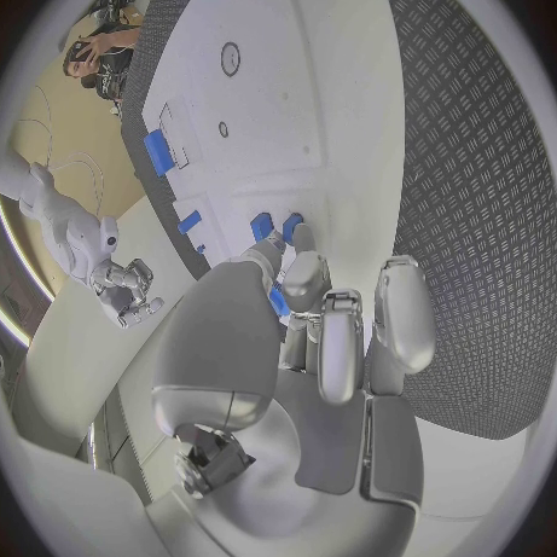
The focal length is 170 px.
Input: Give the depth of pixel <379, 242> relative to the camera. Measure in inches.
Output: Approximately 4.1 inches.
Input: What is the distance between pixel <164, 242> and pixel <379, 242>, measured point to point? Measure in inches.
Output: Roughly 59.7 inches in a straight line.
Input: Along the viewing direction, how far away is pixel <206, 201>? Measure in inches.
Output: Maybe 8.2 inches.
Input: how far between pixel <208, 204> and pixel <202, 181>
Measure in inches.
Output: It comes to 1.1 inches.
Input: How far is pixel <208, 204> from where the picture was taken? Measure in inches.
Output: 8.3 inches or so.
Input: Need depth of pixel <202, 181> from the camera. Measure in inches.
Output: 7.7 inches from the camera.
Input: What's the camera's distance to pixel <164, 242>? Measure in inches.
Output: Depth: 46.9 inches.
